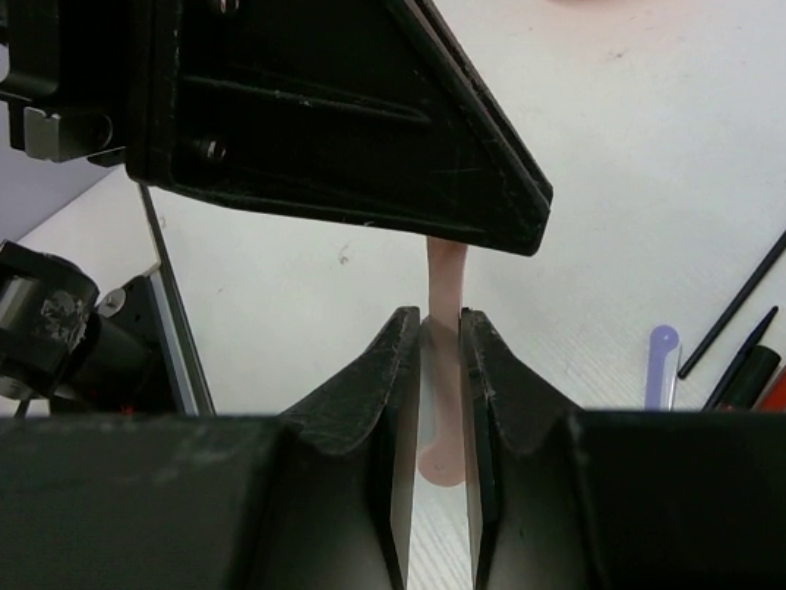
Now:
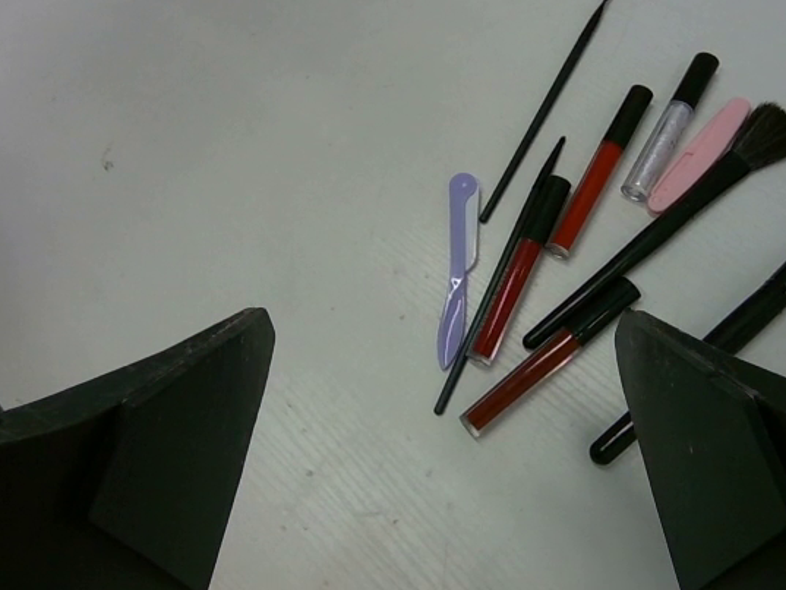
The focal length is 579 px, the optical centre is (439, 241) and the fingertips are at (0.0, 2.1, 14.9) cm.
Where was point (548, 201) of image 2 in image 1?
[754, 370]
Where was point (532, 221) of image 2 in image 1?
[734, 388]
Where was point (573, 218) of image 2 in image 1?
[780, 394]
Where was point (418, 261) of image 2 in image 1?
[611, 403]
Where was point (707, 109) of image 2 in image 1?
out of view
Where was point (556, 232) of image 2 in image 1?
[760, 404]
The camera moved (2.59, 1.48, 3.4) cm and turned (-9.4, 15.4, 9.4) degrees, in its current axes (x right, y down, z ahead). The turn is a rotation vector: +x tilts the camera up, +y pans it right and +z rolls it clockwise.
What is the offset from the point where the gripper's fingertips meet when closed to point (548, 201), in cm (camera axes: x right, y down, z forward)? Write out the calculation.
In image 1: (754, 370)
Lens distortion: small, but the point shifts too little to triangulate reliably
Estimated depth: about 29.3 cm
Right of the camera = (x - centre x) * depth / focal length = (548 - 439) * 29.3 / 579 = 5.5 cm
Down from the camera = (y - centre y) * depth / focal length = (201 - 241) * 29.3 / 579 = -2.0 cm
From the fingertips = (right, down, depth) - fingertips = (5.5, -2.0, 29.3) - (0.0, 2.1, 14.9) = (5.5, -4.1, 14.4) cm
If I closed now, would that point be between the fingertips? no
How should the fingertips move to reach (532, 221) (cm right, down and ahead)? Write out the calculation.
In image 1: (734, 388)
Lens distortion: small, but the point shifts too little to triangulate reliably
Estimated depth: about 29.2 cm
Right of the camera = (x - centre x) * depth / focal length = (532 - 439) * 29.2 / 579 = 4.7 cm
Down from the camera = (y - centre y) * depth / focal length = (221 - 241) * 29.2 / 579 = -1.0 cm
From the fingertips = (right, down, depth) - fingertips = (4.7, -1.0, 29.2) - (0.0, 2.1, 14.9) = (4.7, -3.1, 14.3) cm
If I closed now, would that point be between the fingertips? no
